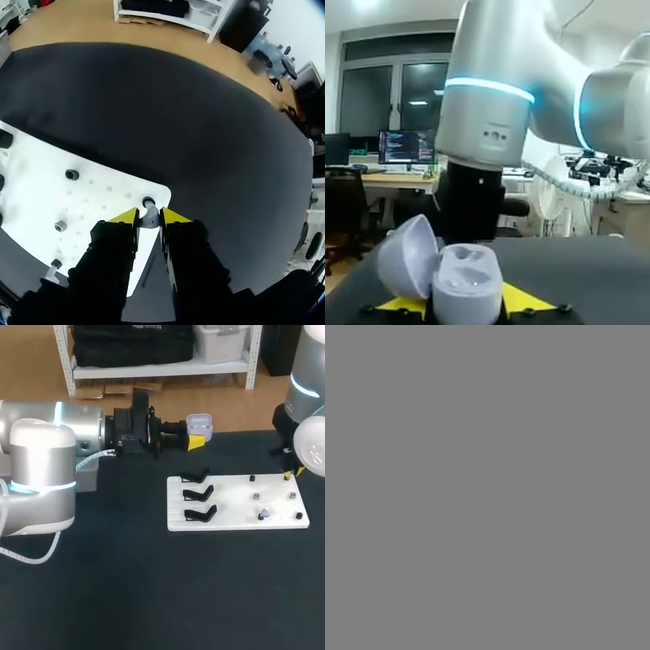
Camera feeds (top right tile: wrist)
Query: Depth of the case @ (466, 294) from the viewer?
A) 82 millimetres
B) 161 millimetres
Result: A
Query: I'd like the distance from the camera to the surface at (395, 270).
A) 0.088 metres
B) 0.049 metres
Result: A
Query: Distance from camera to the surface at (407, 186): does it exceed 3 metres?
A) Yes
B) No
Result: B
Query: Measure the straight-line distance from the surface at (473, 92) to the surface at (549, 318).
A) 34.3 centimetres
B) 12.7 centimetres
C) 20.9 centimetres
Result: C
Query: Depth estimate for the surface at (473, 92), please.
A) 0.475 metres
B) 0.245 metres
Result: B
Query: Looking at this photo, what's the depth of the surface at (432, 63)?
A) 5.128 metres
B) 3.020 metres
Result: B
